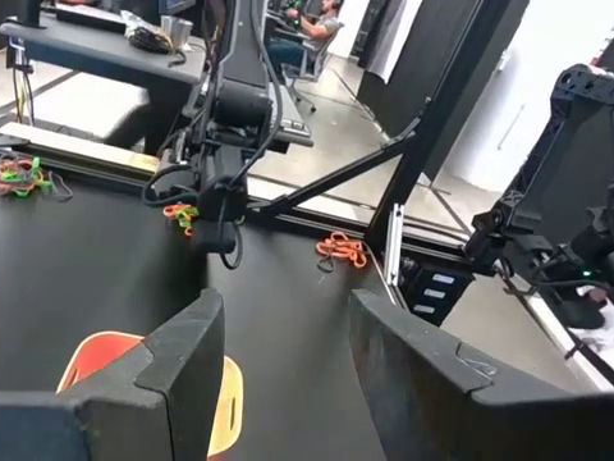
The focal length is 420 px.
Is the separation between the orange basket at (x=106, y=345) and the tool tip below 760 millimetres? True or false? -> True.
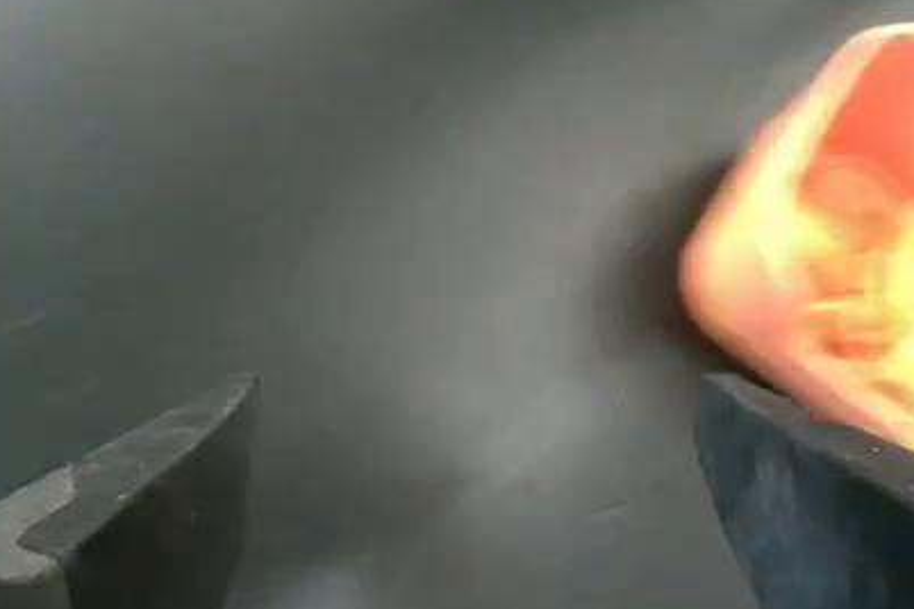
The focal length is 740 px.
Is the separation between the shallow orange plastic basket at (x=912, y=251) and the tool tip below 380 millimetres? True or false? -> True.
